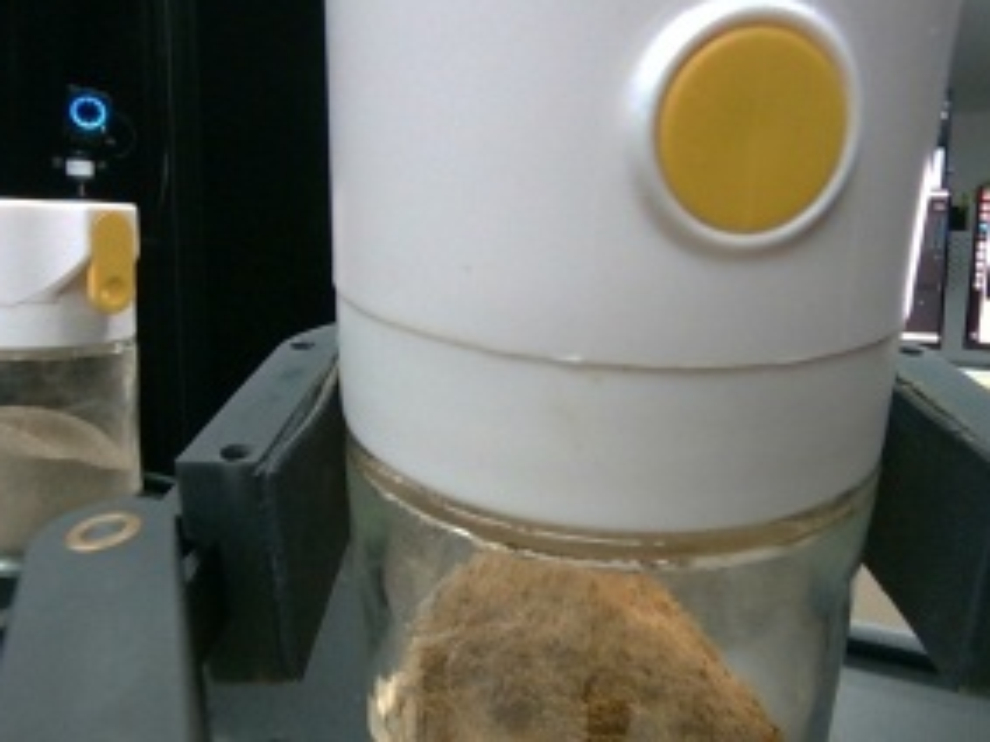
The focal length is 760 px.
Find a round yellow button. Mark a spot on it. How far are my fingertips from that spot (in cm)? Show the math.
Where the fingertips would meet: at (583, 367), depth ≈ 11.2 cm
Round yellow button: at (753, 106), depth ≈ 5.3 cm
Ahead = object depth - fingertip depth = 5.3 - 11.2 = -5.9 cm
Right of the fingertips ≈ 0.7 cm
Down from the fingertips ≈ -2.1 cm
Straight-line distance = sqrt(ahead^2 + right^2 + down^2) = sqrt((-5.9)^2 + 0.7^2 + (-2.1)^2) = 6.3 cm
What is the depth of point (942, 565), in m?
0.08
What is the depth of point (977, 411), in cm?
7.9
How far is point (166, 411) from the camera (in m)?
1.30
